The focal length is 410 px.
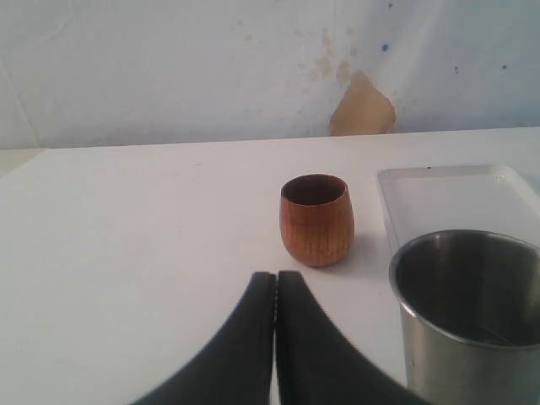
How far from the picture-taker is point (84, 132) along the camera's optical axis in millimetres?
838

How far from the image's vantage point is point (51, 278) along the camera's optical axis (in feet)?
1.471

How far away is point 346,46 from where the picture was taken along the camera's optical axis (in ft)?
2.232

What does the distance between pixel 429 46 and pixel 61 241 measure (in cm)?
60.2

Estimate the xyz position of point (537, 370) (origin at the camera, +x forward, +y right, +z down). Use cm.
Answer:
(18.7, 12.0, 8.4)

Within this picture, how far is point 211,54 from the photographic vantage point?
2.364ft

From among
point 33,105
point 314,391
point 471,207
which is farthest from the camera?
point 33,105

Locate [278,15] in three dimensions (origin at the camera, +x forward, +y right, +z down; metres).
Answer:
(0.674, 0.015, -0.271)

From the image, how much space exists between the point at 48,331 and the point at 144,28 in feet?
1.713

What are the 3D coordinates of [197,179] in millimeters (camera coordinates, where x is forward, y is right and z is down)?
(630, -107, -7)

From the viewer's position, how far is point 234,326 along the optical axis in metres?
0.084

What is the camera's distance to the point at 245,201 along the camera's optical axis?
0.553 m

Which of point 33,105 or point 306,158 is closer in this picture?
point 306,158

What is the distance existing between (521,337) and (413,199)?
26.0 centimetres

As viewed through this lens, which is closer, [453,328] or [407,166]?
[453,328]

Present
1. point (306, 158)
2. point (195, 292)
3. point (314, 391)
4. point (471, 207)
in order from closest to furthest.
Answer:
point (314, 391)
point (195, 292)
point (471, 207)
point (306, 158)

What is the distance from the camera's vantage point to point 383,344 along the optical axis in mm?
326

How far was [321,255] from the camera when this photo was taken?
395 mm

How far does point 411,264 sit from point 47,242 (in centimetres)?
44.3

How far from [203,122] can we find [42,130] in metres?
0.343

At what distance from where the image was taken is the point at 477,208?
0.476m

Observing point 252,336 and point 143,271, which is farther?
point 143,271

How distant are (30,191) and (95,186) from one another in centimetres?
10.6
